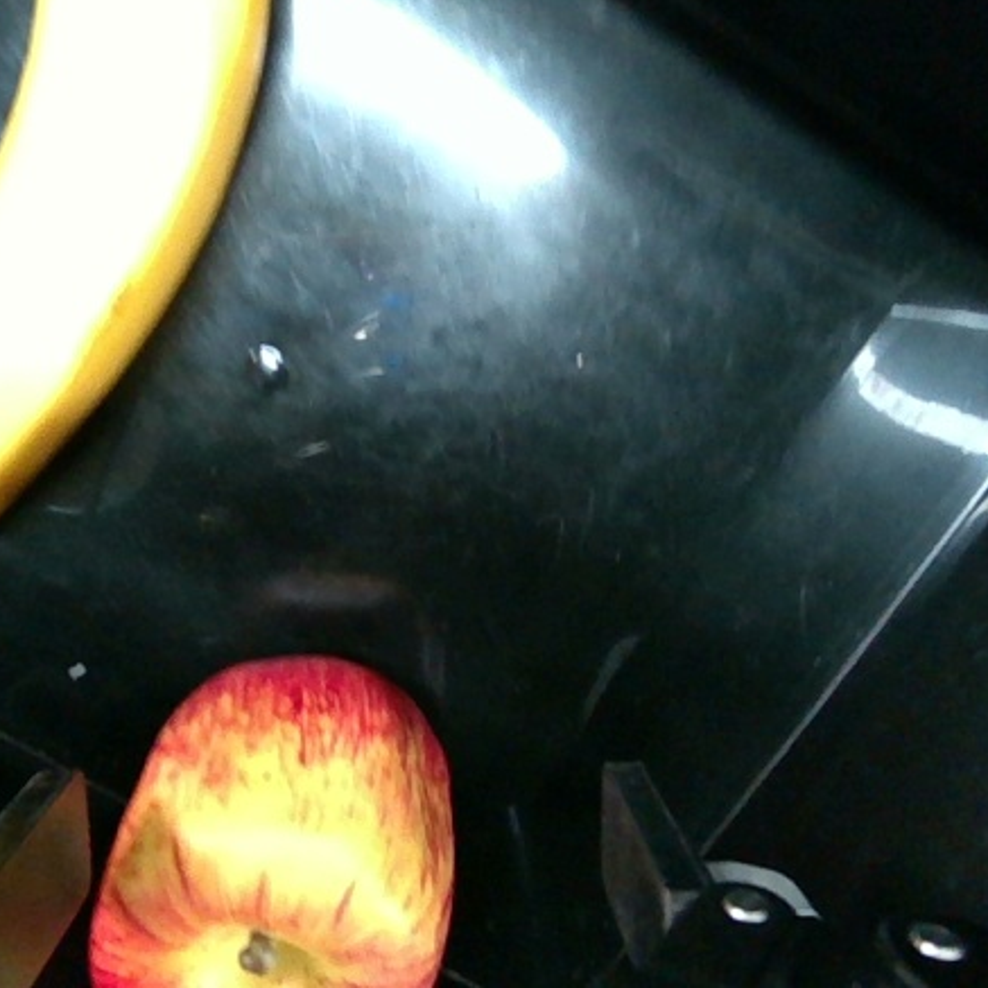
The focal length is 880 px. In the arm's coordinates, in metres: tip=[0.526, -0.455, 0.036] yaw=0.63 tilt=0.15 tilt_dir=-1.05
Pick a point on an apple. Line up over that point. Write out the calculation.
Apple: pixel (286, 839)
Going straight down, the gripper lands at: (350, 786)
Error right in the image ≈ -0.009 m
Error up in the image ≈ 0.001 m
Image right, in the arm's axes = (cos(yaw), sin(yaw)) = (cos(0.63), sin(0.63)) = (0.808, 0.589)
Image up, in the arm's axes = (-sin(yaw), cos(yaw)) = (-0.589, 0.808)
Move = error right × image right + error up × image up = -0.009 × (0.808, 0.589) + 0.001 × (-0.589, 0.808) = (-0.008, -0.004) m
Goal = tip + move = (0.526, -0.455) + (-0.008, -0.004) = (0.518, -0.459) m
Distance to move = √((-0.008)² + (-0.004)²) = 0.009 m
Lined up already (within 0.02 m)? 0.009 < 0.02, so yes
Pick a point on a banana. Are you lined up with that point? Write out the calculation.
Banana: pixel (23, 322)
Going straight down, the gripper lands at: (350, 786)
Error right in the image ≈ -0.056 m
Error up in the image ≈ 0.086 m
Image right, in the arm's axes = (cos(yaw), sin(yaw)) = (cos(0.63), sin(0.63)) = (0.808, 0.589)
Image up, in the arm's axes = (-sin(yaw), cos(yaw)) = (-0.589, 0.808)
Move = error right × image right + error up × image up = -0.056 × (0.808, 0.589) + 0.086 × (-0.589, 0.808) = (-0.096, 0.037) m
Goal = tip + move = (0.526, -0.455) + (-0.096, 0.037) = (0.430, -0.418) m
Distance to move = √((-0.096)² + 0.037²) = 0.103 m
Lined up (within 0.02 m)? 0.103 ≥ 0.02, so no
